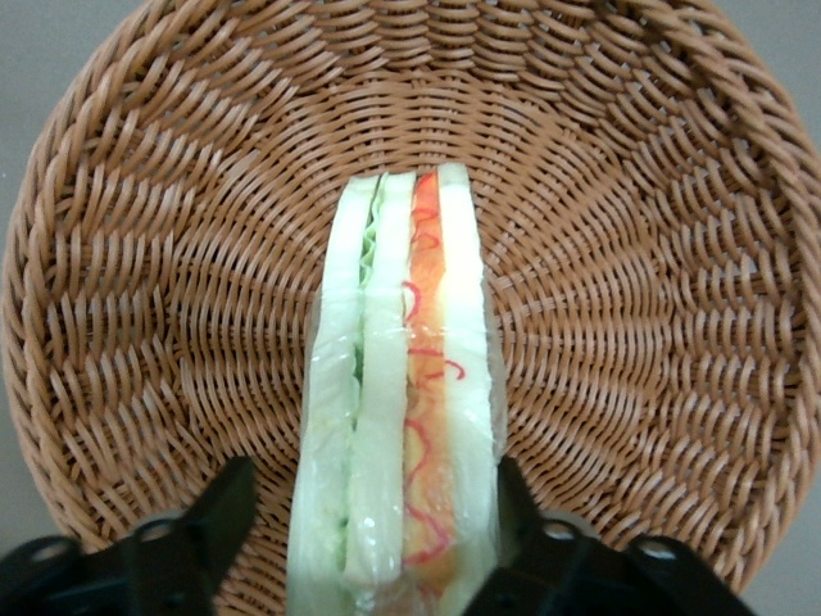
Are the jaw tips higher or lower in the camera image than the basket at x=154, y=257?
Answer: Lower
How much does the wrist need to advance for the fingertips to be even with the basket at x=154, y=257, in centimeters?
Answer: 5.3 centimeters
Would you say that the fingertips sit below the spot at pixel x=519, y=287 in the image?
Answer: Yes
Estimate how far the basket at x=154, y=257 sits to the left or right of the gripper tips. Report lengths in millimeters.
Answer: Left: 94 millimeters
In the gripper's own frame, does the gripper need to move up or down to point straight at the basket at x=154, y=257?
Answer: Up
